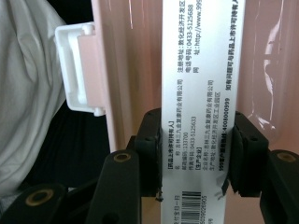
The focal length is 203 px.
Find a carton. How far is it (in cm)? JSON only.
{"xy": [201, 70], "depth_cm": 7.8}
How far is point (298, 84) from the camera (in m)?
0.198
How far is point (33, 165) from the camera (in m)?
0.306
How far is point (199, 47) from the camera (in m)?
0.076
